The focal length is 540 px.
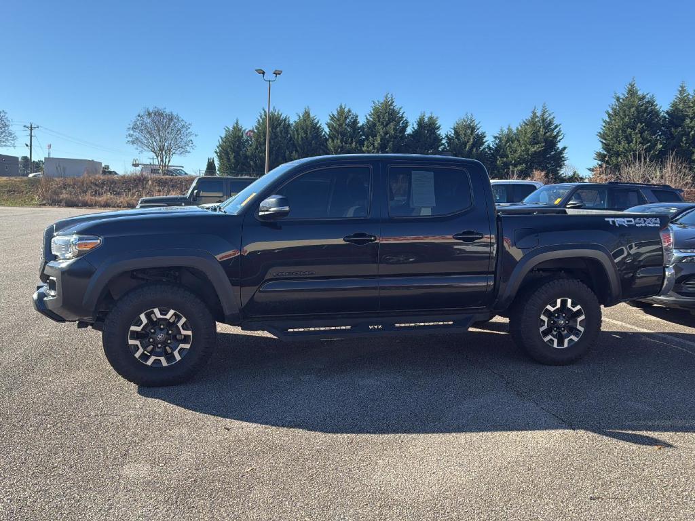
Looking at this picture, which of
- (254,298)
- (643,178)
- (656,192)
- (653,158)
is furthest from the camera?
(653,158)

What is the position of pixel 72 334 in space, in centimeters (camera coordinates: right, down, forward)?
(-296, 80, 580)

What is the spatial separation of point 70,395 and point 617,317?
656 centimetres

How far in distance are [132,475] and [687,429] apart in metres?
3.61

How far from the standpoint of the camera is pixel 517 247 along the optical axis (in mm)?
4855

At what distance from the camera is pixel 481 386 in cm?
449

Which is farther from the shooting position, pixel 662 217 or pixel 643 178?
pixel 643 178

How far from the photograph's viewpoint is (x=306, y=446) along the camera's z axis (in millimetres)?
3426

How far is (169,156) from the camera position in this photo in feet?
195

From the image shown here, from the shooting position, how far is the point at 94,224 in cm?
432

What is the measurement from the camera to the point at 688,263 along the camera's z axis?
6426mm

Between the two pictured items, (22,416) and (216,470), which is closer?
(216,470)

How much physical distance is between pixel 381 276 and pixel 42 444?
8.96 ft

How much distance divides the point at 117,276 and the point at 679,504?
4069 millimetres

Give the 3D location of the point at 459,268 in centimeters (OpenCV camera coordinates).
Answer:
(99, 7, 476)

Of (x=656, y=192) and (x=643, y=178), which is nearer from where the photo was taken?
(x=656, y=192)

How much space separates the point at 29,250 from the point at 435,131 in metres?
37.7

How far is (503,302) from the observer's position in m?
4.91

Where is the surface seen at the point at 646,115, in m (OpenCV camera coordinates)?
(20.59, -9.98, 37.06)

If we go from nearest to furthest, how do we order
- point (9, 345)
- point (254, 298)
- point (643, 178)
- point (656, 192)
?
point (254, 298)
point (9, 345)
point (656, 192)
point (643, 178)

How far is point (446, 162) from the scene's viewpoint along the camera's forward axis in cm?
502

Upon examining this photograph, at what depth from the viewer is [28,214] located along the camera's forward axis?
2725 centimetres

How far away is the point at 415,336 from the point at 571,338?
169 cm
